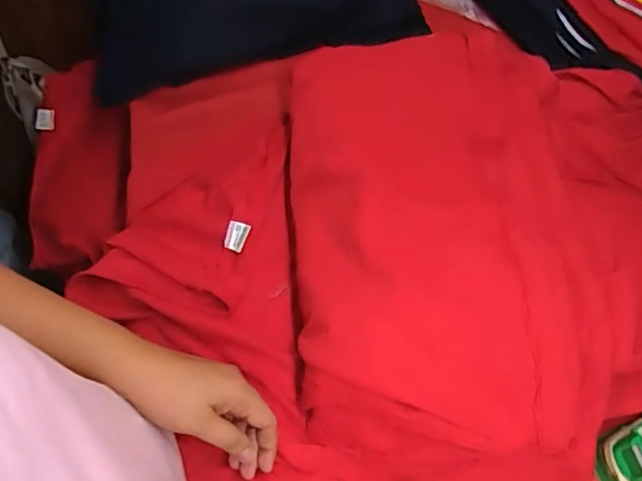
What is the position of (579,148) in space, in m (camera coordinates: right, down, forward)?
(0.307, -0.109, 0.626)

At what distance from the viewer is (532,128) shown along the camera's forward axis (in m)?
0.620

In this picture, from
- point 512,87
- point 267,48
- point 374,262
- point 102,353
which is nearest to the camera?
point 102,353

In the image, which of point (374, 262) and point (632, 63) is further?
point (632, 63)

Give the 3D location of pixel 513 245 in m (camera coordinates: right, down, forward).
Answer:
(0.188, 0.005, 0.511)

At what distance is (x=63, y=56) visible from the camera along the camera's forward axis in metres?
1.003

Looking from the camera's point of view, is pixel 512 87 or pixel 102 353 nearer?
pixel 102 353

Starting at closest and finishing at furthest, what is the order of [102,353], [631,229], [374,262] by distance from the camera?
[102,353], [374,262], [631,229]

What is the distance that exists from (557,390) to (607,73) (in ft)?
1.342

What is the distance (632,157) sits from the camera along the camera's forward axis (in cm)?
62.1

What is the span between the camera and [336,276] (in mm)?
521

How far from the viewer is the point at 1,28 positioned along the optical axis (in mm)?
947

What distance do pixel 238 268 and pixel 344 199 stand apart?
0.507ft

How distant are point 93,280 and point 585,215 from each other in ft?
1.778

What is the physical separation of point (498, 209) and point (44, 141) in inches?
30.66

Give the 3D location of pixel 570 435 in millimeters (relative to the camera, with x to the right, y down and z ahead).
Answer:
(220, 172, 447)

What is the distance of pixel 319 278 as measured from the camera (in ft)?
1.745

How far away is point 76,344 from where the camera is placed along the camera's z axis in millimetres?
417

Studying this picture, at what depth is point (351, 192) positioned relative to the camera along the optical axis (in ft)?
1.781

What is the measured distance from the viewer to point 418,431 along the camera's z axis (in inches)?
17.57

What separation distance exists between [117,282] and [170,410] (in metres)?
0.214

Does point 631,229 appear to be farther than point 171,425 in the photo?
Yes

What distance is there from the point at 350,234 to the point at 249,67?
1.320 ft
